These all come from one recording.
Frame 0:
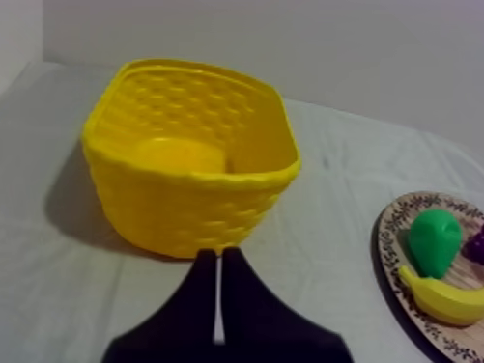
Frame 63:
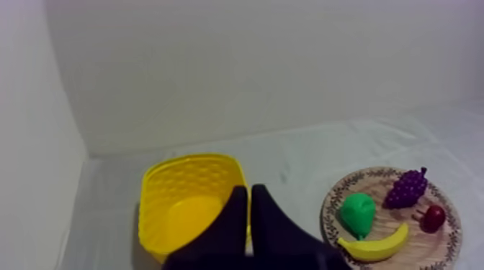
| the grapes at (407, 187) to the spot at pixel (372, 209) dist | 12 cm |
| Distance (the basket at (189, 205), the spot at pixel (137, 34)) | 43 cm |
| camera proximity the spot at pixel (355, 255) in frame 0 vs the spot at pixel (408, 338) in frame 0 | the spot at pixel (408, 338) in frame 0 |
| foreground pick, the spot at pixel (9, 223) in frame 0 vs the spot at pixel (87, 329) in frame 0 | the spot at pixel (87, 329) in frame 0 |
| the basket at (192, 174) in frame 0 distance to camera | 28 cm |
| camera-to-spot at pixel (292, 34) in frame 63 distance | 68 cm |
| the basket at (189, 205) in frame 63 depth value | 59 cm |
